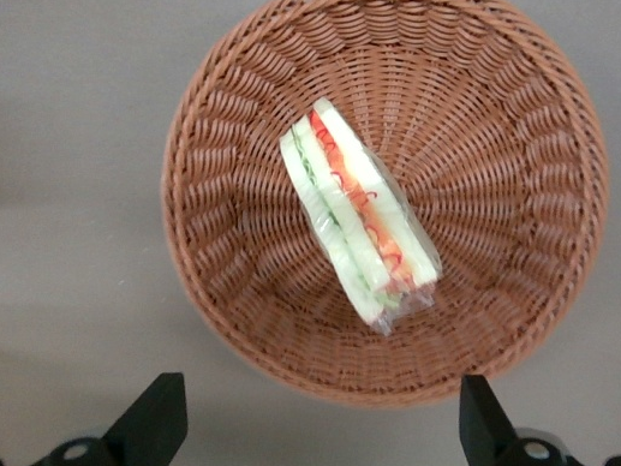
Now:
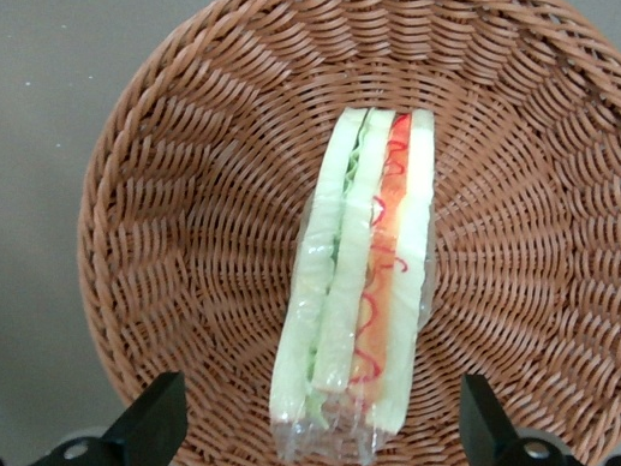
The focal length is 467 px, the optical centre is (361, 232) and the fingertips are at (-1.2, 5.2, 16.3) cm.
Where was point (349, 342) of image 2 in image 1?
[377, 256]
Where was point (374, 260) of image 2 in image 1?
[356, 205]
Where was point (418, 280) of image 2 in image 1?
[387, 194]
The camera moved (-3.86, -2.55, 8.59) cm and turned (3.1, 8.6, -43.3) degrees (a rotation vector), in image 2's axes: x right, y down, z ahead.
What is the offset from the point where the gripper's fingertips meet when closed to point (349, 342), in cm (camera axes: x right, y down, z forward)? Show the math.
In image 1: (377, 256)
Lens distortion: small
Without the rotation = (377, 256) rotated by (-3.1, -8.6, 43.3) degrees = (283, 258)
Disparity in y = 258 - 342 = -84 px
Pixels from centre = 258 - 232 = 26 px
Depth = (focal length * move down - pixels from centre * move ahead) / disparity = (467 * (-2.55) - 26 * 8.59) / (-84) = (-1190.85 - 223.34) / (-84) = -1414.19 / (-84) = 16.8 cm
Right of the camera = (x - centre x) * depth / focal length = (349 - 361) * 16.8 / 467 = -0.4 cm
Down from the camera = (y - centre y) * depth / focal length = (342 - 232) * 16.8 / 467 = 4.0 cm
From the fingertips = (right, down, depth) - fingertips = (-0.4, 4.0, 16.8) - (-1.2, 5.2, 16.3) = (0.8, -1.2, 0.5) cm
Is that point where the fingertips would close? maybe
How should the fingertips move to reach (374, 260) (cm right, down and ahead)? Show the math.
In image 1: (356, 205)
Lens distortion: small
Without the rotation = (356, 205) rotated by (-3.1, -8.6, 43.3) degrees = (303, 206)
Disparity in x = 303 - 374 = -71 px
Pixels from centre = 303 - 361 = -58 px
Depth = (focal length * move right - pixels from centre * move ahead) / disparity = (467 * (-3.86) - (-58) * 8.59) / (-71) = (-1802.62 - (-498.22)) / (-71) = -1304.4 / (-71) = 18.4 cm
Right of the camera = (x - centre x) * depth / focal length = (374 - 361) * 18.4 / 467 = 0.5 cm
Down from the camera = (y - centre y) * depth / focal length = (260 - 232) * 18.4 / 467 = 1.1 cm
From the fingertips = (right, down, depth) - fingertips = (0.5, 1.1, 18.4) - (-1.2, 5.2, 16.3) = (1.7, -4.1, 2.1) cm
Is that point where the fingertips would close? no
